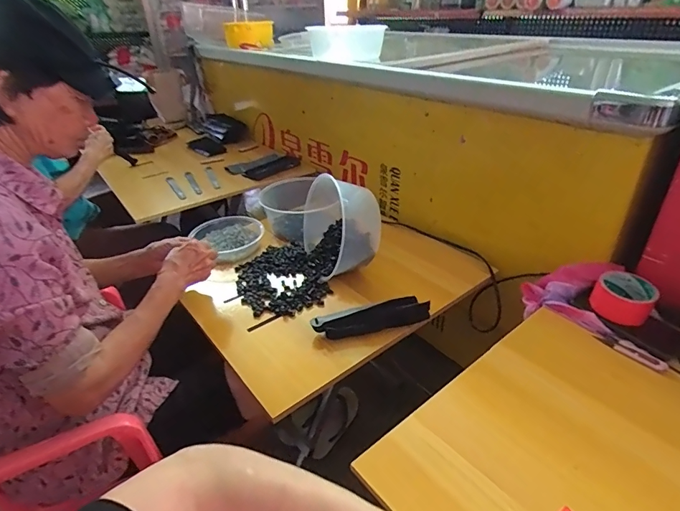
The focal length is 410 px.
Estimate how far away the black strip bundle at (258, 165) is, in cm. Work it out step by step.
Endpoints: (233, 174), (299, 158)
Physical span ≈ 23.9 cm
Span in pixels = √((299 − 233)² + (174 − 158)²) = 68 px
Distance from the camera = focal length × physical span ÷ span in pixels = 410 × 23.9 ÷ 68 = 144.1 cm
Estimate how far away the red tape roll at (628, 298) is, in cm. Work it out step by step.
Endpoints: (594, 285), (651, 313)
Physical span ≈ 10.7 cm
Span in pixels = √((651 − 594)² + (313 − 285)²) = 64 px
Distance from the camera = focal length × physical span ÷ span in pixels = 410 × 10.7 ÷ 64 = 68.5 cm
